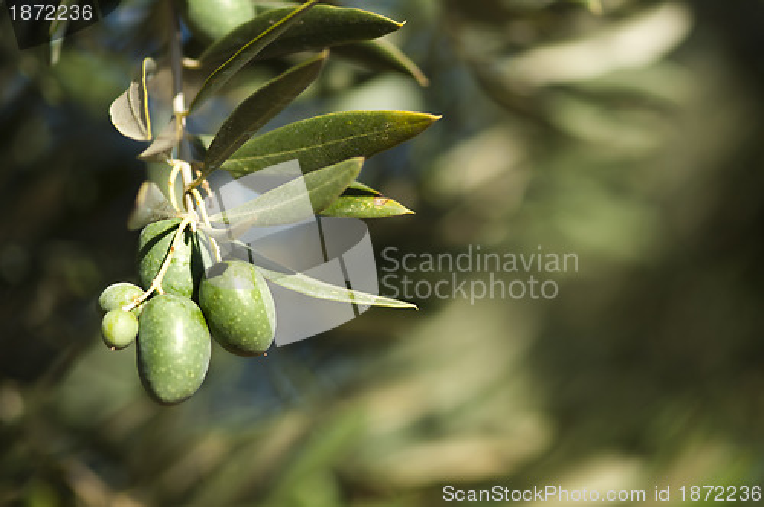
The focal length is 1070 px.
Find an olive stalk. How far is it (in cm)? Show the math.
Pixel: (164, 264)
Edge pixels: (129, 310), (193, 213)
Size in pixels = sqrt((193 - 129)^2 + (310 - 213)^2) = 116 px
True size: about 2.5 cm
Depth = focal length * true size / size in pixels = 1070 * 2.5 / 116 = 23.1 cm
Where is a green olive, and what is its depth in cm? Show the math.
Pixel: (173, 348)
Edge pixels: (173, 295), (173, 403)
Size in pixels = 403 - 295 = 108 px
True size: about 2.3 cm
Depth = focal length * true size / size in pixels = 1070 * 2.3 / 108 = 22.8 cm
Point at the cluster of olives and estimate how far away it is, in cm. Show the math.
Pixel: (185, 312)
Edge pixels: (103, 336), (268, 289)
Size in pixels = sqrt((268 - 103)^2 + (336 - 289)^2) = 172 px
True size: about 3.6 cm
Depth = focal length * true size / size in pixels = 1070 * 3.6 / 172 = 22.4 cm
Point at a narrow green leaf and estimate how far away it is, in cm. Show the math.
Pixel: (329, 139)
Edge pixels: (223, 164), (439, 116)
Size in pixels = sqrt((439 - 223)^2 + (164 - 116)^2) = 221 px
True size: about 4.9 cm
Depth = focal length * true size / size in pixels = 1070 * 4.9 / 221 = 23.7 cm
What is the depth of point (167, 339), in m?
0.22
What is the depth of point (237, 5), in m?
0.28
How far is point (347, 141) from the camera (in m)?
0.24
